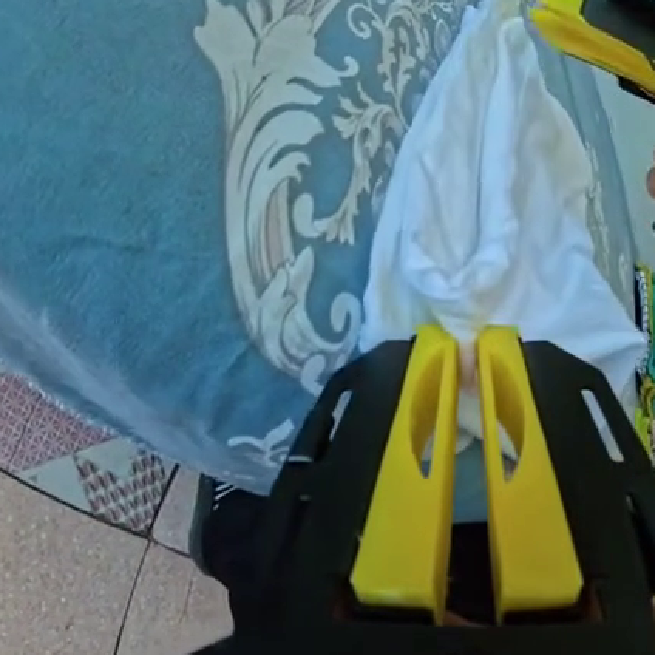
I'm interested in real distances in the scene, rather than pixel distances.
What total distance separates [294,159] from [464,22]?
0.264m

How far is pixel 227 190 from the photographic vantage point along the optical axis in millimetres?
150

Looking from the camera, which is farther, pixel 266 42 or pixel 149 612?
pixel 149 612

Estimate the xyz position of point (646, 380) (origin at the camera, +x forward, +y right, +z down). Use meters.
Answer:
(0.871, 0.783, 0.134)

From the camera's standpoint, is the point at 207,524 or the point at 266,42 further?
the point at 207,524

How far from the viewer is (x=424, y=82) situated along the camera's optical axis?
25.8cm

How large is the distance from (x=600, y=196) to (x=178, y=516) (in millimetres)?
974

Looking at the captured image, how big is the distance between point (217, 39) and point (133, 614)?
774 mm

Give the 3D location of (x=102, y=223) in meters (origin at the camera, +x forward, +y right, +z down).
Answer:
(0.127, -0.071, -0.031)

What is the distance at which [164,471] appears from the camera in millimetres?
690

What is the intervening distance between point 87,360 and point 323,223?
0.106 m

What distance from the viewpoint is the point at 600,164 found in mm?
741

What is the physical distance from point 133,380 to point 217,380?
3.2cm

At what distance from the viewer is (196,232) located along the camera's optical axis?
0.144m

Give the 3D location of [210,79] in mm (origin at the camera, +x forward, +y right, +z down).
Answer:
(145, -47, -87)

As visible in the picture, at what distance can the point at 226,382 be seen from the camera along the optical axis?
0.542 ft

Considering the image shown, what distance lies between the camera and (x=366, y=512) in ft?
0.240

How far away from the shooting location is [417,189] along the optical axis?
0.676 ft

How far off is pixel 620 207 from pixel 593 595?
1.176 m

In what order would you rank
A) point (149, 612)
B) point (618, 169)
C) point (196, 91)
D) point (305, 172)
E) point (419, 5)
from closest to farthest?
point (196, 91), point (305, 172), point (419, 5), point (149, 612), point (618, 169)

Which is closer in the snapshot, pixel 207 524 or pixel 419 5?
pixel 419 5

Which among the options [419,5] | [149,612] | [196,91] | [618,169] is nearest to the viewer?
[196,91]

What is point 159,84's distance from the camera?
0.131 meters
